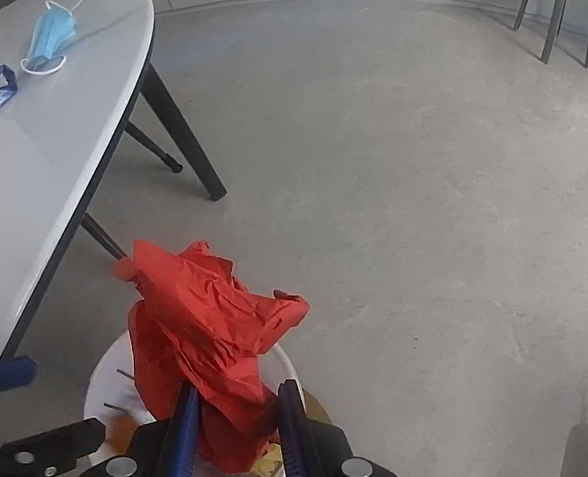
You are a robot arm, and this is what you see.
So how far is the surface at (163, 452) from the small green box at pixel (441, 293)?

no small green box in view

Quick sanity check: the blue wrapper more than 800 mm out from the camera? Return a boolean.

false

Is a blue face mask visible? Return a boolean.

true

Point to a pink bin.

not visible

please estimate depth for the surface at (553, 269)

about 952 mm

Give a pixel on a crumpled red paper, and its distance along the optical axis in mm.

(213, 340), 102 mm

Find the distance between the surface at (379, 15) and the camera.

about 1691 mm

